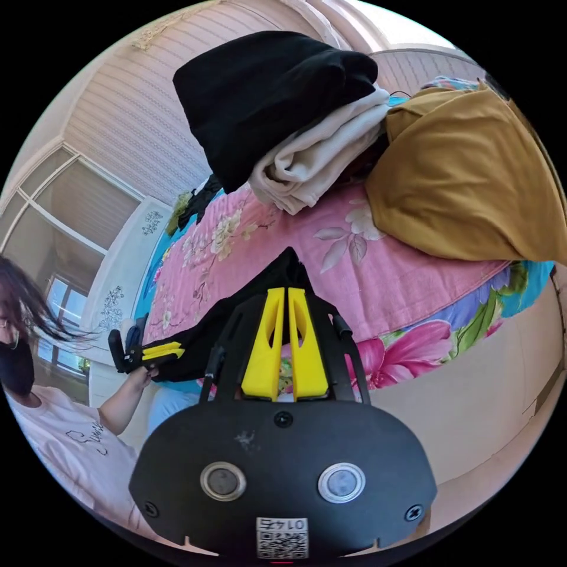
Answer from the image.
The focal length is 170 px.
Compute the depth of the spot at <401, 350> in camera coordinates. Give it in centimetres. 17.9
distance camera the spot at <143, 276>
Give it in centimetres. 132.6
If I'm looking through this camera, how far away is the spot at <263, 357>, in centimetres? 7.0
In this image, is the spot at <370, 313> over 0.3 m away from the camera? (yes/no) No.
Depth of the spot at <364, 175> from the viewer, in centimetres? 28.2
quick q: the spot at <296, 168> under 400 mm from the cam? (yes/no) Yes.
